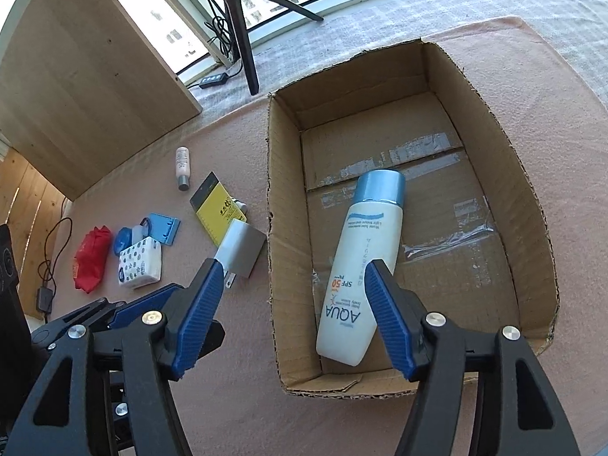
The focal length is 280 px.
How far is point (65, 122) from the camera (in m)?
0.426
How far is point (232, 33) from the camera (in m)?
0.401
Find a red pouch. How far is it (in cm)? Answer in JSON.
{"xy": [90, 258], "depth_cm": 35.6}
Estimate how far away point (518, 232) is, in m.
0.136
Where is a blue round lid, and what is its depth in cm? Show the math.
Location: (379, 184)
Edges: (356, 185), (404, 189)
Size in pixels = √((404 - 356)² + (189 - 185)²) = 48 px
True size ≈ 3.8 cm
Distance = focal length · true size / size in pixels = 280 · 3.8 / 48 = 22.2 cm
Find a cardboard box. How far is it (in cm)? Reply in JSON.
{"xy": [475, 256], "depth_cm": 16.7}
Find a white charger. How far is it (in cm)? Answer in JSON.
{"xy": [139, 262], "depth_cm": 29.8}
